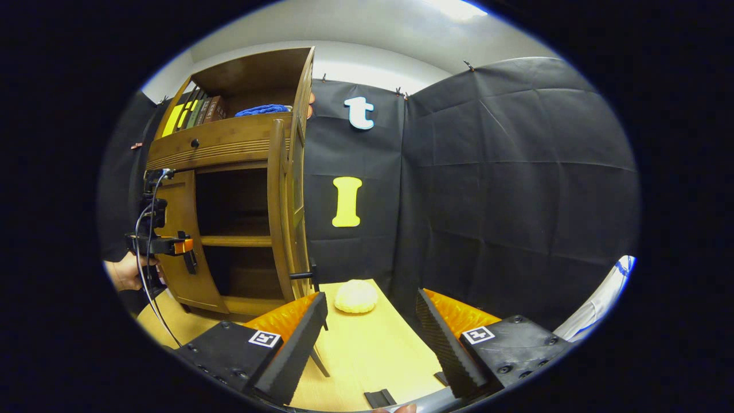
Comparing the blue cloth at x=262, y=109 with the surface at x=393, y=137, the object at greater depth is the surface at x=393, y=137.
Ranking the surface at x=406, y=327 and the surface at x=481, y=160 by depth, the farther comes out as the surface at x=481, y=160.
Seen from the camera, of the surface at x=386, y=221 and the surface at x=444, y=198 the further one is the surface at x=386, y=221.
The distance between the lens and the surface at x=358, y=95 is 40.6 inches.
